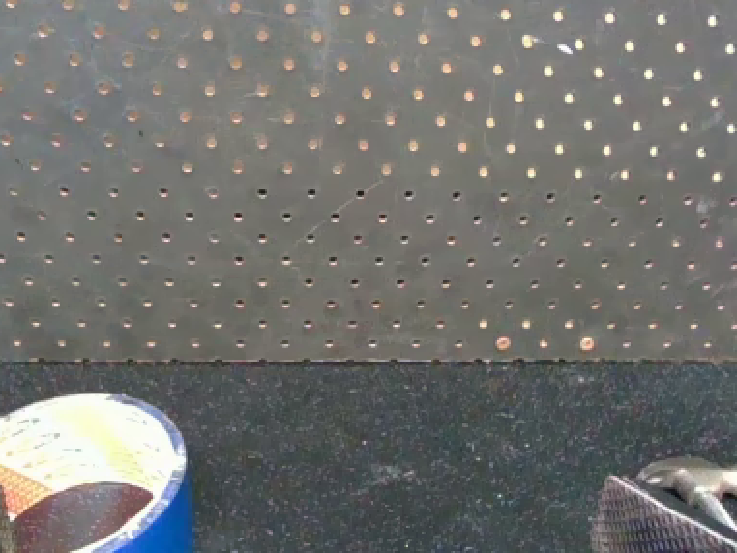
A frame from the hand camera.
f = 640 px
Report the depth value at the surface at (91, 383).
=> 13.4 inches, roughly.
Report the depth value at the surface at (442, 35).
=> 12.3 inches, roughly.
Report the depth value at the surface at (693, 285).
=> 15.2 inches, roughly.
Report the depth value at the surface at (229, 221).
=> 13.2 inches, roughly.
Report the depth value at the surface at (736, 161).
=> 14.1 inches, roughly.
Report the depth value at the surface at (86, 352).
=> 14.0 inches, roughly.
